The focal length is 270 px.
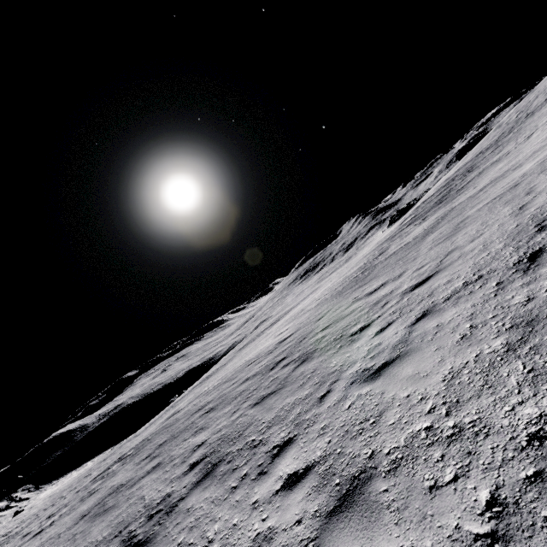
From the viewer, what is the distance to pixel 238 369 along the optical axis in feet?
50.1

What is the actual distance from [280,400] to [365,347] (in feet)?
8.46

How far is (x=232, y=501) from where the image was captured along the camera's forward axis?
14.8ft

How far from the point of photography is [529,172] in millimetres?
11289

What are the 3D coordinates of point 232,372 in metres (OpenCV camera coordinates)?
(-2.47, 5.87, 16.27)

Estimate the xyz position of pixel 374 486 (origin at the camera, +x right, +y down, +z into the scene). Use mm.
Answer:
(1096, 2307, 2959)

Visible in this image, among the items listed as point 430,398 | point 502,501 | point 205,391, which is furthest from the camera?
point 205,391

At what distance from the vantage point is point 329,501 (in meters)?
3.20

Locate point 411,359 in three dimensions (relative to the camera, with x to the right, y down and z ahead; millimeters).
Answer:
(2387, 1486, 4730)

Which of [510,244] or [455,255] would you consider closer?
[510,244]

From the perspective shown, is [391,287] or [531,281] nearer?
[531,281]

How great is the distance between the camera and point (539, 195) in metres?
7.83

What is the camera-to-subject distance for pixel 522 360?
3123 millimetres

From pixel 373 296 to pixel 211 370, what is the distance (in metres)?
57.6

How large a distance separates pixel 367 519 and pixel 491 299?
399 centimetres

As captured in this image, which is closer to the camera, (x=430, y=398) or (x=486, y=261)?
(x=430, y=398)

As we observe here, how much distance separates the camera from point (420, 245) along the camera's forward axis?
13320 mm

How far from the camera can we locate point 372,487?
9.75 ft

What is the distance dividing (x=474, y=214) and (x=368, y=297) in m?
5.79

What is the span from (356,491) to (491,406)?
67.7 inches

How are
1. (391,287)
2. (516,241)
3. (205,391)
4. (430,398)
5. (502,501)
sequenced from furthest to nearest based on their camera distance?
(205,391) > (391,287) > (516,241) > (430,398) > (502,501)

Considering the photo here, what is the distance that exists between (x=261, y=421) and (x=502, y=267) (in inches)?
247

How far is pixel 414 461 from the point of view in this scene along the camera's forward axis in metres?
2.91
